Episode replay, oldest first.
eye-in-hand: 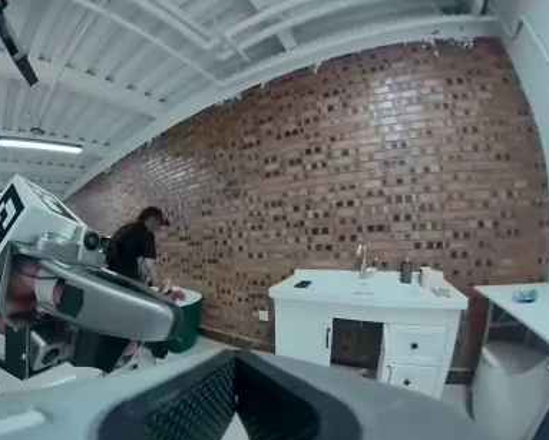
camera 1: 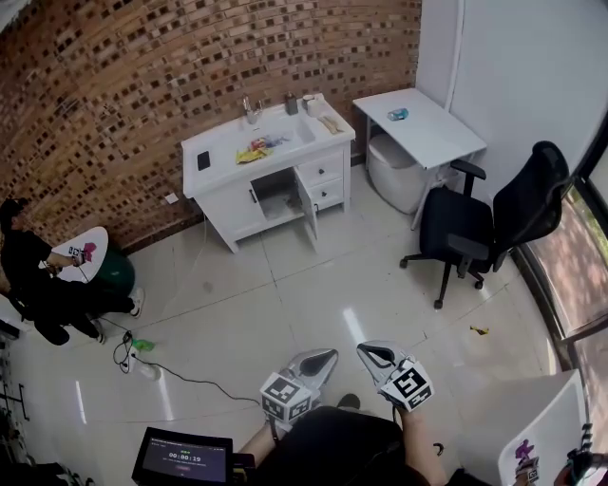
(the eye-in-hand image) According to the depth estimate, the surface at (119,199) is 279 centimeters from the camera.
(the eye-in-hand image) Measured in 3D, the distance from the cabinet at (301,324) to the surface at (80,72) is 298 centimeters.
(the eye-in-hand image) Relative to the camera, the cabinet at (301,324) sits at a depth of 116 centimeters.
